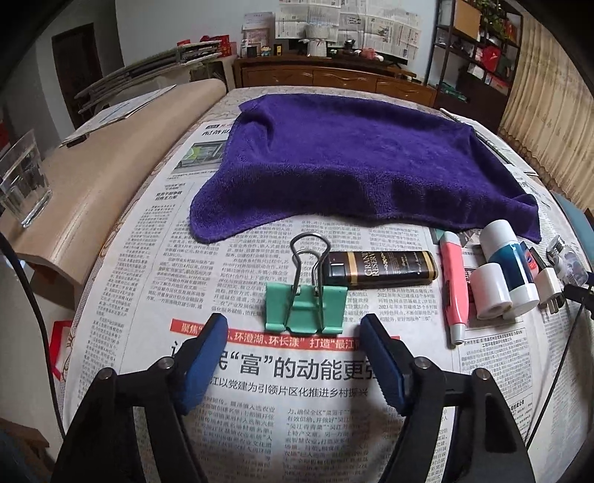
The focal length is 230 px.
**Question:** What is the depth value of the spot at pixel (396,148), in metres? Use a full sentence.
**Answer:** From the lens, the spot at pixel (396,148) is about 0.231 m away.

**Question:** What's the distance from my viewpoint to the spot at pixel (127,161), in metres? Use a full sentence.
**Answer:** The spot at pixel (127,161) sits 0.182 m from the camera.

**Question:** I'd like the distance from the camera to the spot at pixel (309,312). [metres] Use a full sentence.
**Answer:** The distance between the lens and the spot at pixel (309,312) is 0.116 m.

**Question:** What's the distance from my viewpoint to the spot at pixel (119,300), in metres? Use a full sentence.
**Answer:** The spot at pixel (119,300) lies at roughly 0.127 m from the camera.

